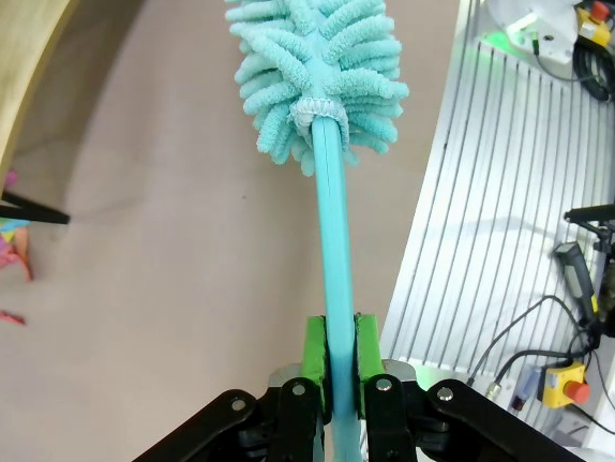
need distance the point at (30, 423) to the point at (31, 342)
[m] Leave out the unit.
0.124
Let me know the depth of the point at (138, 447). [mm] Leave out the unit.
406
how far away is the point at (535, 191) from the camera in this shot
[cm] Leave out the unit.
63.3
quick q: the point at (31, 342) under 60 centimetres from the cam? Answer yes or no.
Yes.
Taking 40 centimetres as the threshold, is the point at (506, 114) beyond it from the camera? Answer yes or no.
Yes.
